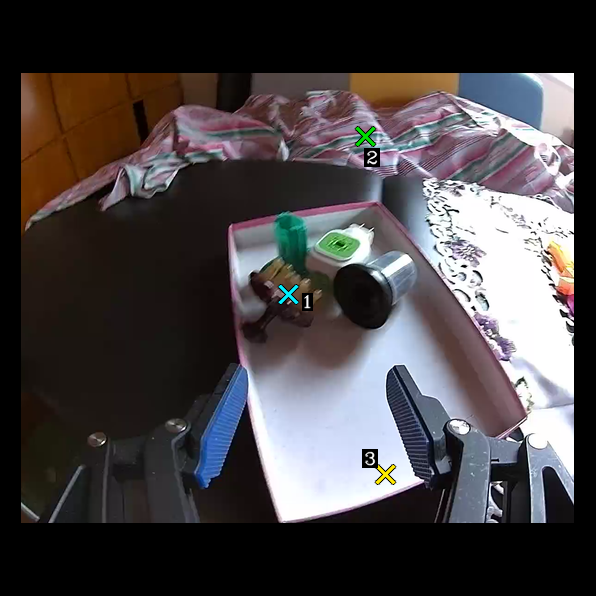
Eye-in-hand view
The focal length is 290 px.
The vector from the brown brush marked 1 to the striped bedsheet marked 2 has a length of 0.574m.
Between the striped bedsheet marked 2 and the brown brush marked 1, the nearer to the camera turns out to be the brown brush.
